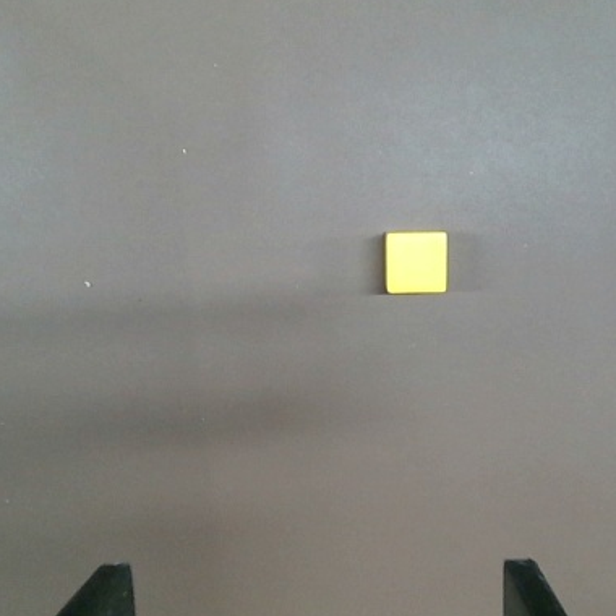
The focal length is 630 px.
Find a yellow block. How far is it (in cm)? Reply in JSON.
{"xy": [415, 255], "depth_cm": 52.4}
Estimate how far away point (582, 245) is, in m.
0.56
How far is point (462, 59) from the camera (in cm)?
53.5
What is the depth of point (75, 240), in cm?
57.1
